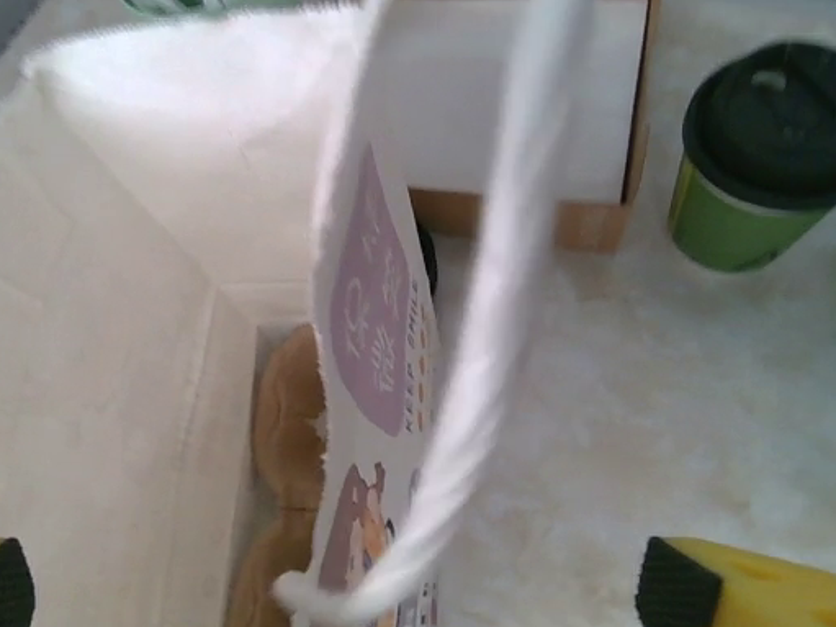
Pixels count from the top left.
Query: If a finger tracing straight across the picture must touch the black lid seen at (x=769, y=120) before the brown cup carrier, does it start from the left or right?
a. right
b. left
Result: a
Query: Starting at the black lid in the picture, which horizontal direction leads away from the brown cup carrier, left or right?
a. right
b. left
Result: a
